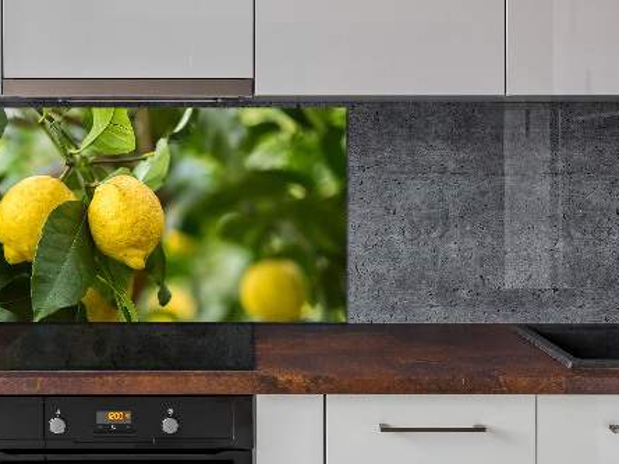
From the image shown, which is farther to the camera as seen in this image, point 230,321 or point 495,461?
point 230,321

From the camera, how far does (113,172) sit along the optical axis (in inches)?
91.3

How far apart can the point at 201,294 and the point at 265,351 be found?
393 mm

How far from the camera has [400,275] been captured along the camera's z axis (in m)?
2.46

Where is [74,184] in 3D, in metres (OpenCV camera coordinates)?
(-0.54, -0.11, 2.30)

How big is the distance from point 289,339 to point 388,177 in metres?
0.50

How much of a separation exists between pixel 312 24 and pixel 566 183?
0.79 m

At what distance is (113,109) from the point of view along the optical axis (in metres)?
2.26

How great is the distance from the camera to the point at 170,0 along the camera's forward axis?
2.04 metres

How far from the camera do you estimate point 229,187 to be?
234cm

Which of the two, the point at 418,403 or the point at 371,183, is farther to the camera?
the point at 371,183

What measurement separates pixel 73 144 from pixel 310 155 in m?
0.56

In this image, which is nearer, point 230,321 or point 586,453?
point 586,453

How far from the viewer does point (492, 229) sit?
246 centimetres

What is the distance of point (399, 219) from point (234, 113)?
47cm

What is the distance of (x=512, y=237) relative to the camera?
247cm

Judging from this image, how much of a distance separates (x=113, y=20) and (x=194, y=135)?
0.41m

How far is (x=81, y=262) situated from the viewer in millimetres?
2158

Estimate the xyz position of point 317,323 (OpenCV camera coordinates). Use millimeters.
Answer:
(17, 221, 2428)

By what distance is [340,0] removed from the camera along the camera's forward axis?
6.76ft

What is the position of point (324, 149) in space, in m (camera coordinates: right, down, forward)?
(0.03, -0.20, 2.41)
